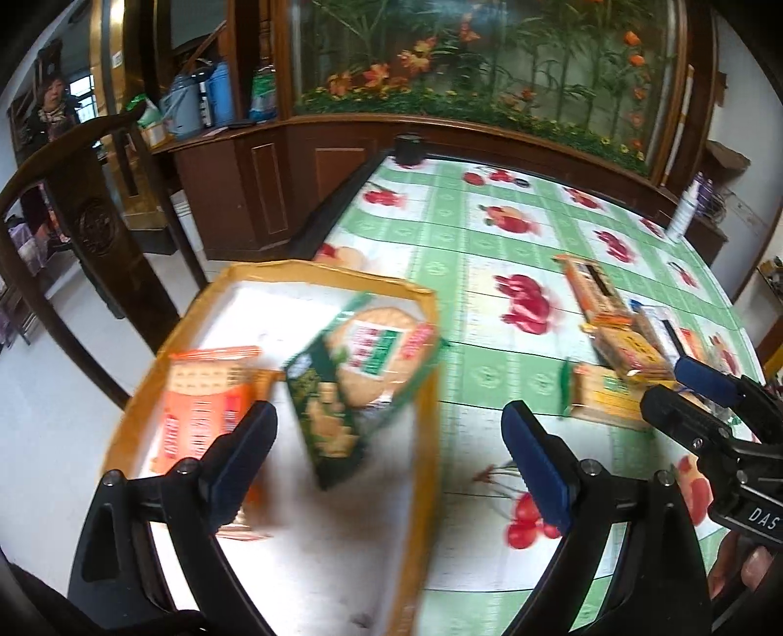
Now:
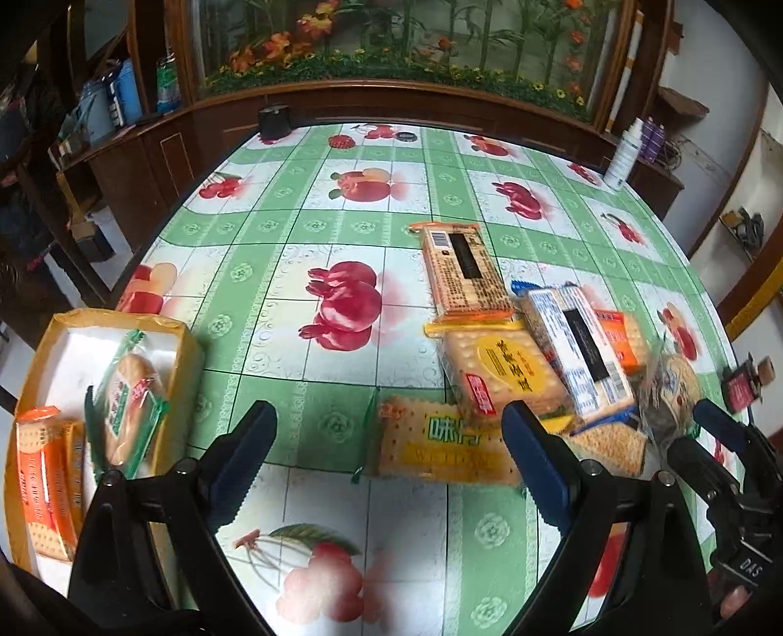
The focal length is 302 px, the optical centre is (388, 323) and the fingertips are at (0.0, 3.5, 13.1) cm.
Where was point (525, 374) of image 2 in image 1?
[649, 354]
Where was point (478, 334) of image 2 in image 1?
[616, 330]
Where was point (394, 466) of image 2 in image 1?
[590, 403]
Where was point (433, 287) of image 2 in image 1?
[582, 299]
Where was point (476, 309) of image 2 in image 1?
[613, 314]
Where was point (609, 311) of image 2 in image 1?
[682, 328]
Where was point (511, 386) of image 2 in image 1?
[645, 358]
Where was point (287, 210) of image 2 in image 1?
[456, 228]
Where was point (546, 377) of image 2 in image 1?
[659, 357]
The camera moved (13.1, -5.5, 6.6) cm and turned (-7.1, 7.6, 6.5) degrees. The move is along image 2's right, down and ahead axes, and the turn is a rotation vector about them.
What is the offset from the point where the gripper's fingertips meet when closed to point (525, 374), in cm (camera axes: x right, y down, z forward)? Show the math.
Same point in image 1: (649, 354)
Lens distortion: noticeable, but triangulation still works here
Without the rotation = (649, 354) rotated by (7.1, -7.6, -6.5) degrees = (586, 291)
Parallax in y = 291 - 374 = -83 px
Pixels from centre = 291 - 323 = -32 px
Depth = (focal length * move down - pixels from centre * move ahead) / parallax = (302 * (-5.5) - (-32) * 6.6) / (-83) = (-1661 - (-211.2)) / (-83) = -1449.8 / (-83) = 17.5 cm
Right of the camera ~ 8.7 cm
Down from the camera ~ 3.3 cm
Offset = (right, down, depth) - fingertips = (8.7, 3.3, 17.5) - (0.0, 3.5, 13.1) = (8.7, -0.2, 4.4) cm
Between the fingers? no
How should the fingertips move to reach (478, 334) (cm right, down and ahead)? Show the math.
Same point in image 1: (616, 330)
Lens distortion: too large to triangulate
Estimated depth ~ 19.9 cm
Right of the camera ~ 6.2 cm
Down from the camera ~ 0.7 cm
Offset = (right, down, depth) - fingertips = (6.2, 0.7, 19.9) - (0.0, 3.5, 13.1) = (6.2, -2.8, 6.8) cm
Between the fingers? no
